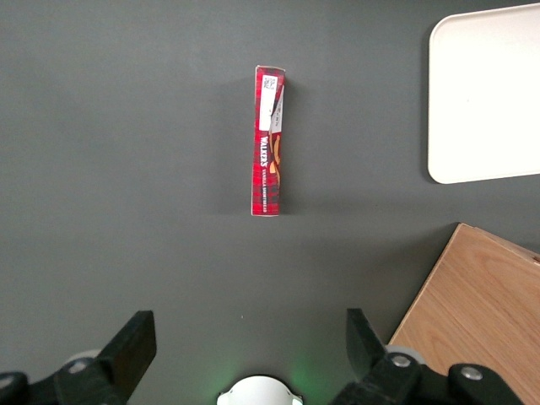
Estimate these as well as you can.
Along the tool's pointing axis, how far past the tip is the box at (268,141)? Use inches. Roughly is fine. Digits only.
13
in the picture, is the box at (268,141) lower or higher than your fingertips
higher
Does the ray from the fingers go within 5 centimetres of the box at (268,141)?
no
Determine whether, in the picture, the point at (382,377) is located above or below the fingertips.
below
